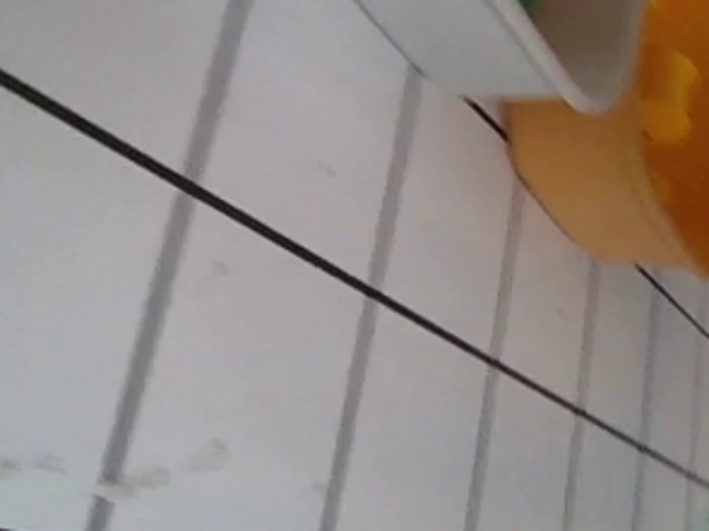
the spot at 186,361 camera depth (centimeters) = 27.2
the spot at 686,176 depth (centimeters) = 52.0
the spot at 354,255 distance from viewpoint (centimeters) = 33.8
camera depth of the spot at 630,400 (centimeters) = 56.5
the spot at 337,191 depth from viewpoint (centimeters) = 33.0
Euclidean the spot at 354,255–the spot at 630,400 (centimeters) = 28.9
